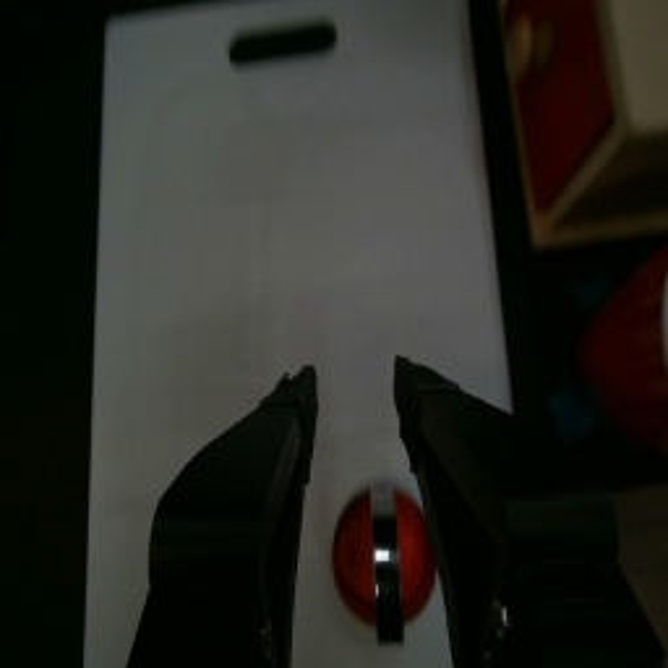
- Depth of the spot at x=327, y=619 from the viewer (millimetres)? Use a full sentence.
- In camera coordinates, the spot at x=327, y=619 has a depth of 227 millimetres.
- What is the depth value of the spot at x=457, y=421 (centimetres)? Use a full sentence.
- The camera is separated from the spot at x=457, y=421 by 9.6 centimetres.
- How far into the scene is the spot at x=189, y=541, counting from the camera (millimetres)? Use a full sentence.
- From where the picture was taken, the spot at x=189, y=541 is about 70 millimetres away.
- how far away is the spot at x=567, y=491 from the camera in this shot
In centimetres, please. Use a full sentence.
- The range from the camera to the spot at x=567, y=491 is 7.1 centimetres.
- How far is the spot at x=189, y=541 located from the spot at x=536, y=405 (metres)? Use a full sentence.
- A straight line from the spot at x=189, y=541 to the spot at x=536, y=405 would be 0.216 metres long.
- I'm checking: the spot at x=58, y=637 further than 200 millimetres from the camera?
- Yes
